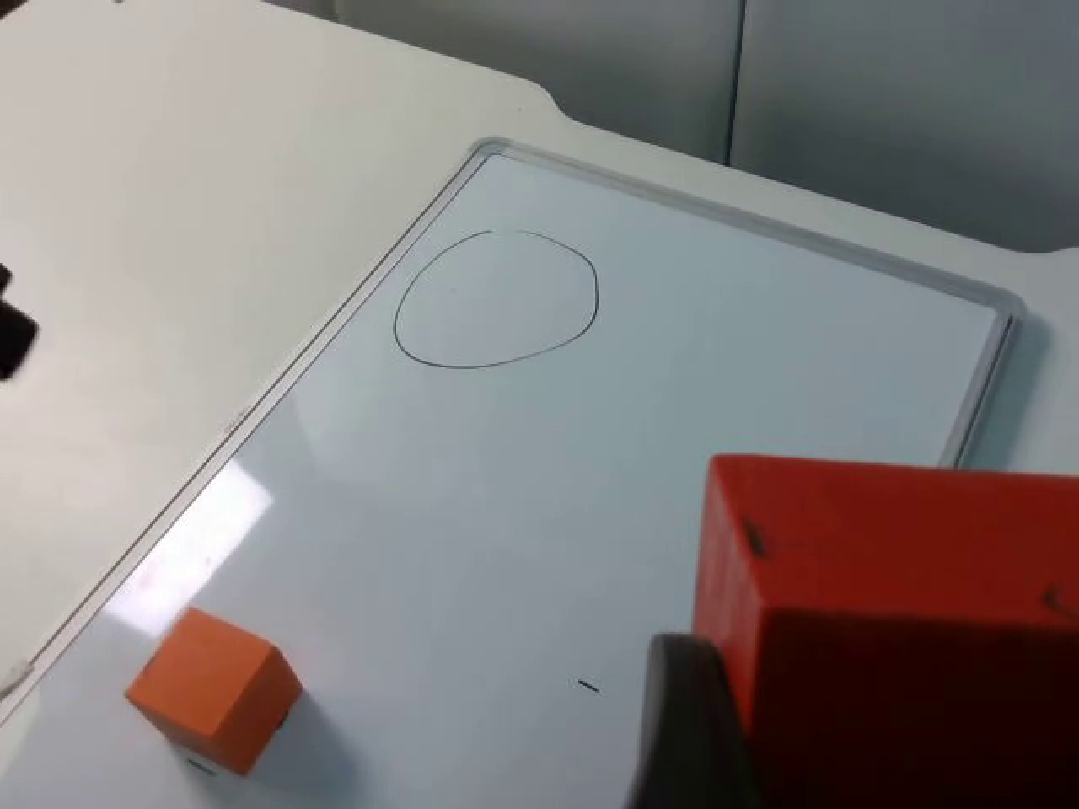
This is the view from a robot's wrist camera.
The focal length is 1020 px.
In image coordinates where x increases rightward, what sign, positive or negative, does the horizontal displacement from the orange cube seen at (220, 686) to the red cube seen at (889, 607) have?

positive

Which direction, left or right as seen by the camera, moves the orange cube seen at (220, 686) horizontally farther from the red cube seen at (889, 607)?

left

